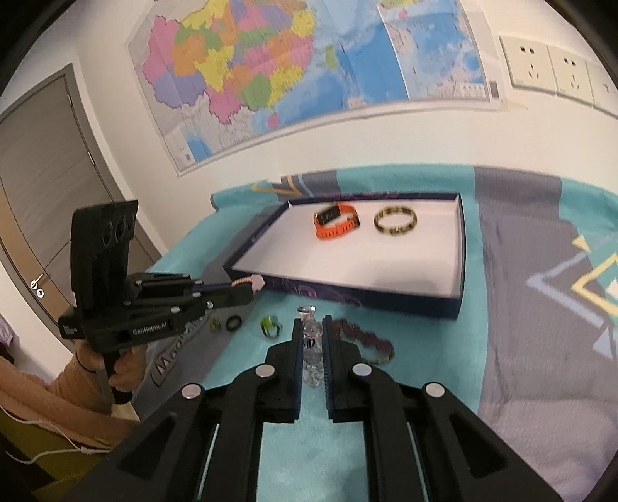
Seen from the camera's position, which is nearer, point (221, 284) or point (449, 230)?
point (221, 284)

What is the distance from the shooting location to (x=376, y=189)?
0.403 m

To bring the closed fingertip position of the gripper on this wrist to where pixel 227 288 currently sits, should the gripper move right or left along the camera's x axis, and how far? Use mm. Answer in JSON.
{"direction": "left", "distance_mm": 72}

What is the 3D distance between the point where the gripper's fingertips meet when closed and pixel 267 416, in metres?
0.066

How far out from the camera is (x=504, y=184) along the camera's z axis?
0.867ft

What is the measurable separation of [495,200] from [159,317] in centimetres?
45.5

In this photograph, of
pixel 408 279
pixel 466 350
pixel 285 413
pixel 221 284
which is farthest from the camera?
pixel 408 279

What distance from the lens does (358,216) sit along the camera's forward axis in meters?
0.353

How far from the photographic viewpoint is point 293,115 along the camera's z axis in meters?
0.397

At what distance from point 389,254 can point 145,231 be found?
1513mm

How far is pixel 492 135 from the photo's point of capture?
0.242 metres

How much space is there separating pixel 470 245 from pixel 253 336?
27.3 centimetres

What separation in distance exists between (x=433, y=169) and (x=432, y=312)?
0.868ft

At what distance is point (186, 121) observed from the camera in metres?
0.525

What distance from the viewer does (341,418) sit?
0.068 m

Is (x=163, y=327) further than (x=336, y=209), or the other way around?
(x=336, y=209)

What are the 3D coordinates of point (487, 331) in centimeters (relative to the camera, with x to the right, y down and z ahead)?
(15.2, 5.6, 15.7)

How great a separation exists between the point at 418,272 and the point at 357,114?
29.1cm

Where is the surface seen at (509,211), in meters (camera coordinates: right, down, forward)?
(0.289, -0.082, 0.247)

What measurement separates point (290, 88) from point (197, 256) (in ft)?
1.273

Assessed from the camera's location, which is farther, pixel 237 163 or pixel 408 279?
pixel 237 163

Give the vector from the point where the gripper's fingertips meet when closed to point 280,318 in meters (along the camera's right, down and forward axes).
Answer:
(-0.035, 0.020, 0.127)

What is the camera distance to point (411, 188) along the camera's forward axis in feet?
1.203

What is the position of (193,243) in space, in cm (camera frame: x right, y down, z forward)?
(-28.5, -5.7, 52.1)

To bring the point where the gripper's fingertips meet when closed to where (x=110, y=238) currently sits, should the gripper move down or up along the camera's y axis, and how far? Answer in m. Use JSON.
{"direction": "up", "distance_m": 0.058}

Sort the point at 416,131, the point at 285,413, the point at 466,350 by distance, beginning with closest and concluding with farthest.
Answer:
the point at 285,413 < the point at 466,350 < the point at 416,131

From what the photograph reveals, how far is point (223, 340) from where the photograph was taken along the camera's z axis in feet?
0.848
